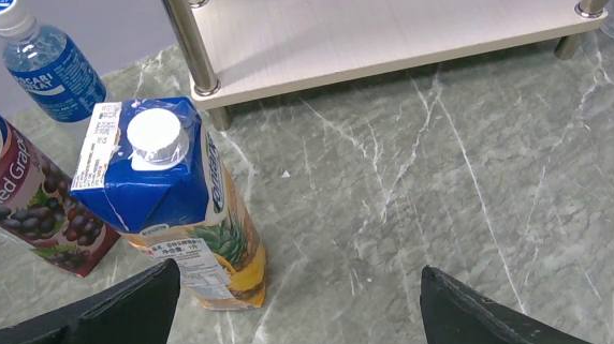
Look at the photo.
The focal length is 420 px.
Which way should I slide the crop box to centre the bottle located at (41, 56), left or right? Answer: Left.
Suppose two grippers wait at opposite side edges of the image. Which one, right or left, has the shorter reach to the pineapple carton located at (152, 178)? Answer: Left.
